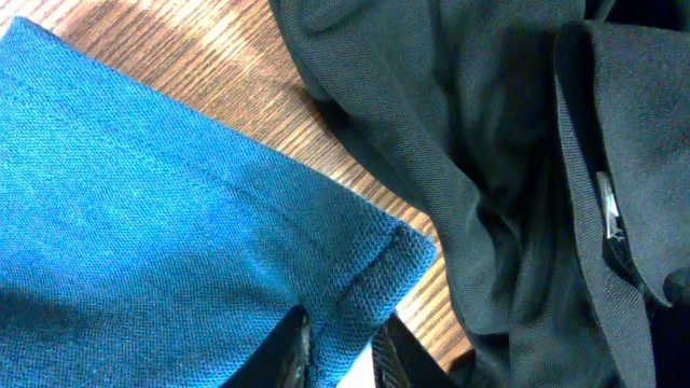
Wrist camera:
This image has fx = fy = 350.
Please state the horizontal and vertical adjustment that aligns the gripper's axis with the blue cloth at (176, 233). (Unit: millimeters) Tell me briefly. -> Approximately 63 mm to the left and 3 mm up.
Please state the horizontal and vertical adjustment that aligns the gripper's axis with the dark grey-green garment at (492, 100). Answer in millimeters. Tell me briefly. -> Move 63 mm to the right and 45 mm up.
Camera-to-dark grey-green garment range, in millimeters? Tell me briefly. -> Looks like 148 mm.
